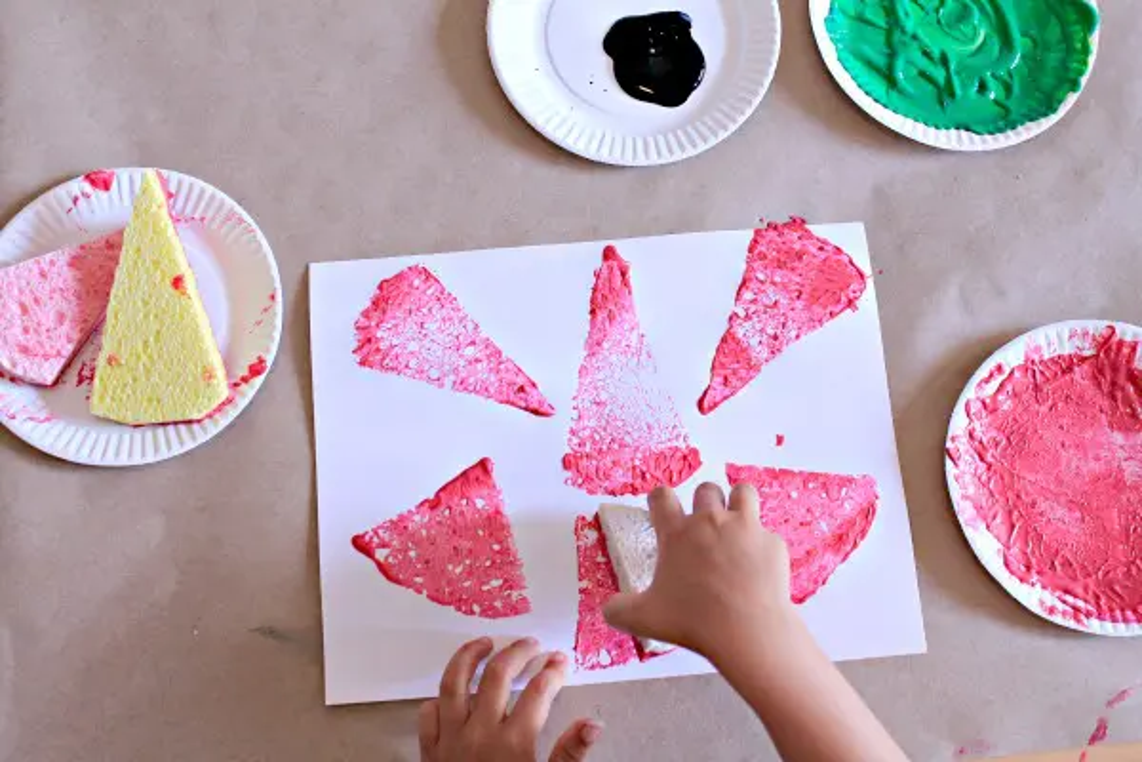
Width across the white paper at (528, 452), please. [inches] 11.0 inches
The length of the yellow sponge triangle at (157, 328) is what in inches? 4.8 inches
